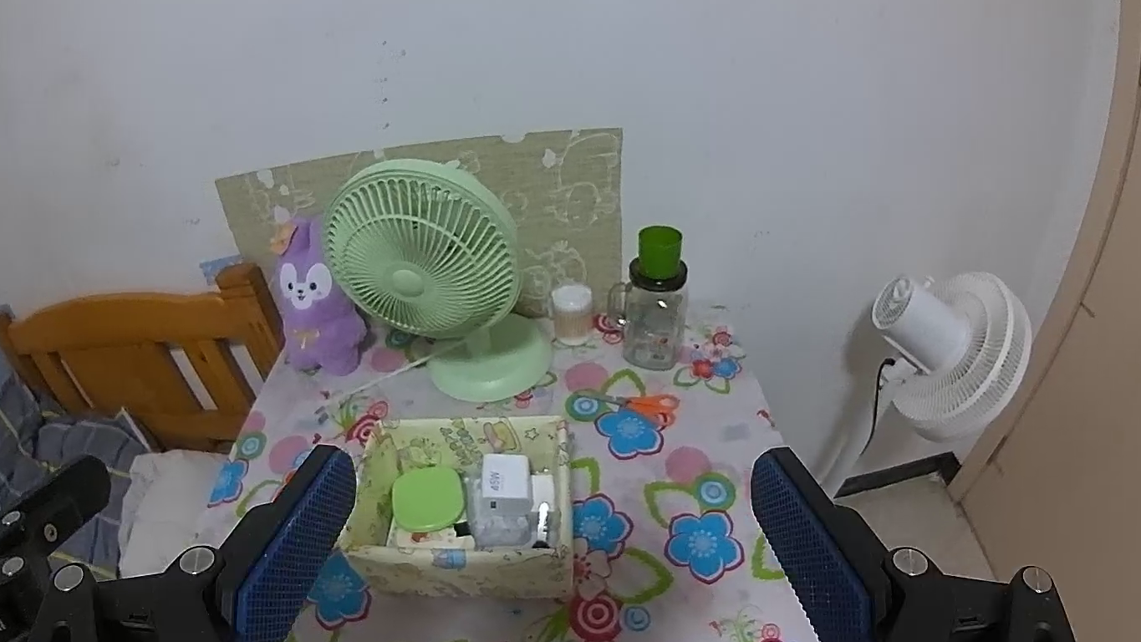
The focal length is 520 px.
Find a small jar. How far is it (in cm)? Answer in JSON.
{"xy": [572, 300], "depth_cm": 69.9}
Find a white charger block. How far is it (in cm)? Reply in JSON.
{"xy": [506, 481], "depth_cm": 46.7}
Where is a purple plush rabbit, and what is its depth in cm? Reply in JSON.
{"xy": [321, 323], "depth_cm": 66.9}
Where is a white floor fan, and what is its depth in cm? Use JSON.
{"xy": [962, 334], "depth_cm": 61.1}
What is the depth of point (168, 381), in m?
0.83
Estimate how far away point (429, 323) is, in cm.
54.1
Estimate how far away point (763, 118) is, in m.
0.63
